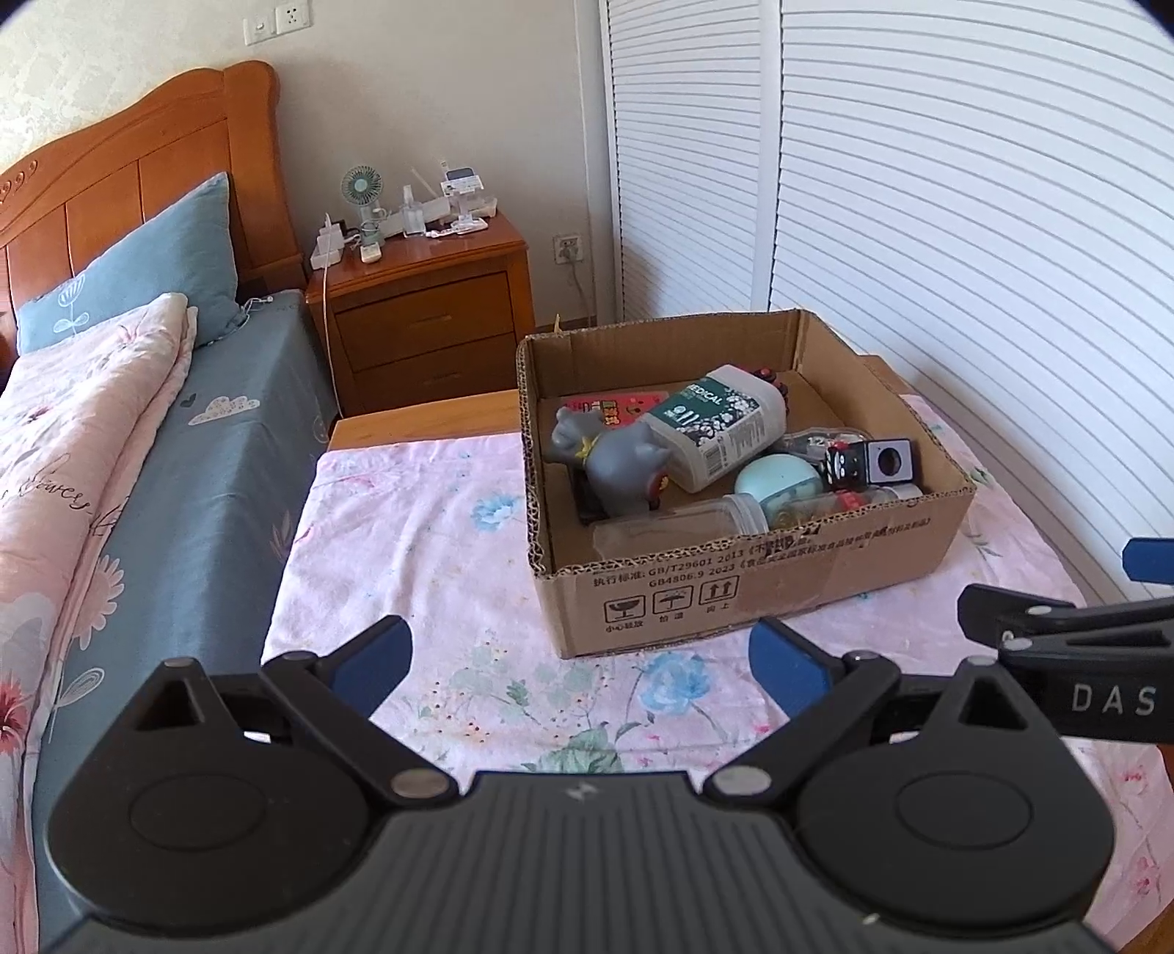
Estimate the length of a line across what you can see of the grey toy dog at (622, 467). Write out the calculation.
Real size: about 7.3 cm
Edge pixels: (547, 451), (666, 477)
Apparent size = sqrt((666 - 547)^2 + (477 - 451)^2) = 122 px
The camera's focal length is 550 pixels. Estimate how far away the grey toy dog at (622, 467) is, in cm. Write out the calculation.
Depth = focal length * real size / apparent size = 550 * 7.3 / 122 = 32.9 cm
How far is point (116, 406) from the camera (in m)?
0.60
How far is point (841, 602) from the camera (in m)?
0.30
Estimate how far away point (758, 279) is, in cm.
81.5
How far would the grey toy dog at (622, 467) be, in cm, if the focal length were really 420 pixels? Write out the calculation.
Depth = focal length * real size / apparent size = 420 * 7.3 / 122 = 25.1 cm
